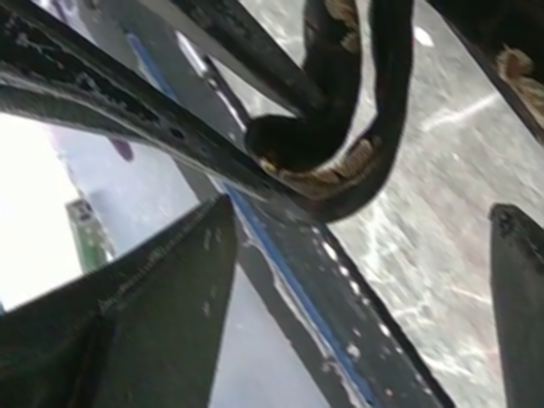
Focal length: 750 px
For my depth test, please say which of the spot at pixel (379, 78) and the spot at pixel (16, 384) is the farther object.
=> The spot at pixel (379, 78).
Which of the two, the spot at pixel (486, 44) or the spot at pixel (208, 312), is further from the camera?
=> The spot at pixel (486, 44).
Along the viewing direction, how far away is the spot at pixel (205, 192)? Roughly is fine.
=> 0.46 meters.
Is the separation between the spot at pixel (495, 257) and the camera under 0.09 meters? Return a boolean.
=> False
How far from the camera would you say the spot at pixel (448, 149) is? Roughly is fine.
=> 0.23 meters.
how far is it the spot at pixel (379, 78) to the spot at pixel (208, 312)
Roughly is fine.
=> 0.06 meters.
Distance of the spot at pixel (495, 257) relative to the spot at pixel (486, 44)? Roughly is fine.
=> 0.07 meters.
